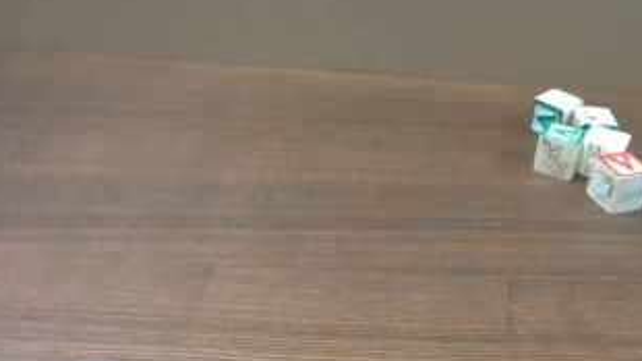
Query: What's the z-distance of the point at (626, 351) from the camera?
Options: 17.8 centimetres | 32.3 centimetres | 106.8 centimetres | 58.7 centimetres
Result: 32.3 centimetres
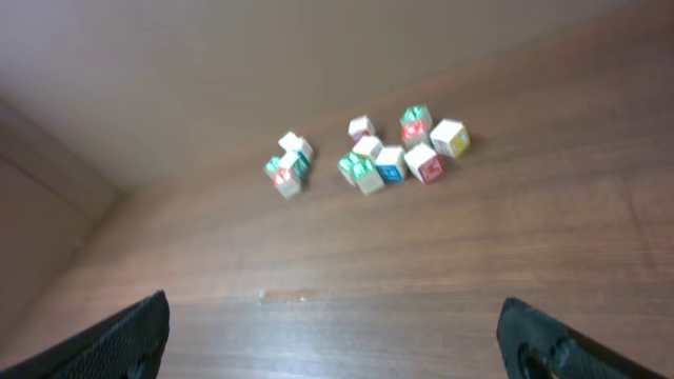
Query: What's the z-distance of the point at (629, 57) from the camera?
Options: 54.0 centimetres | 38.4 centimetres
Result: 38.4 centimetres
